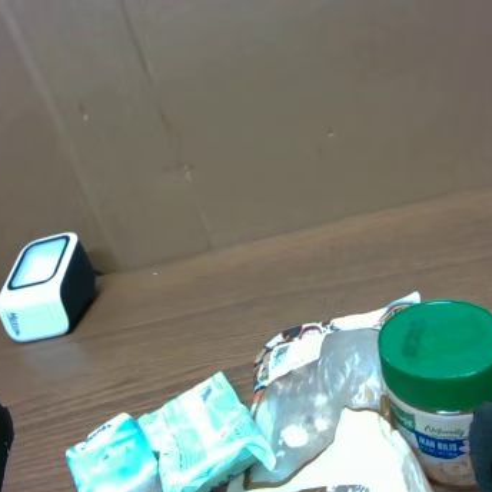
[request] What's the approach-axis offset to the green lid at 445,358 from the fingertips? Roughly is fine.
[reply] 5 in
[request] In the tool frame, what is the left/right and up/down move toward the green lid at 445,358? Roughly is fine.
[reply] 4 in to the right, then 3 in down
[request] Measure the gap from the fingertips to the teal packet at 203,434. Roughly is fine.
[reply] 9 in
